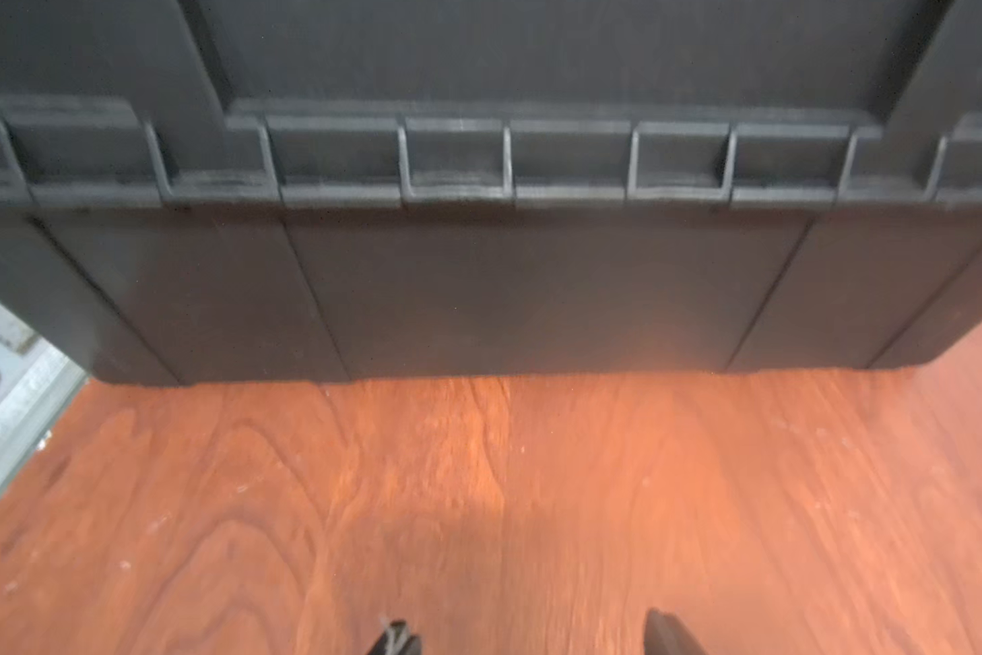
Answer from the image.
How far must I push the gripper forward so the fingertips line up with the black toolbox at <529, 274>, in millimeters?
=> about 86 millimeters
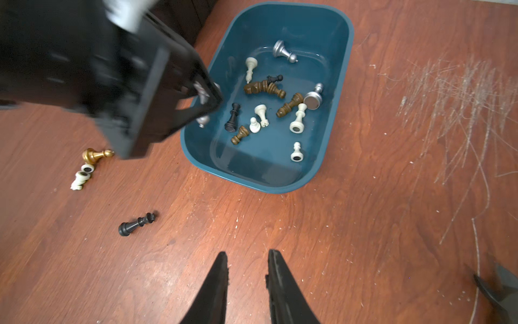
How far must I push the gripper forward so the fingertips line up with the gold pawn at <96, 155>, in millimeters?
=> about 201 millimeters
